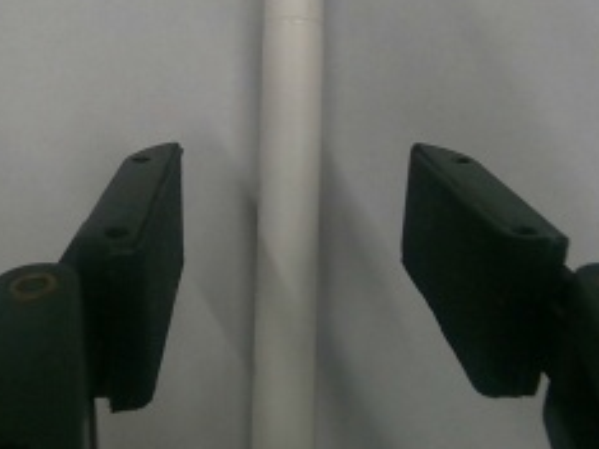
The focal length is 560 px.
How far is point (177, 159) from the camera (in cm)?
9.5
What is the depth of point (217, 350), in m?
0.121
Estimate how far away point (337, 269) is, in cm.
12.4
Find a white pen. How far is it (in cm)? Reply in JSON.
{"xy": [289, 177], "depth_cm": 11.4}
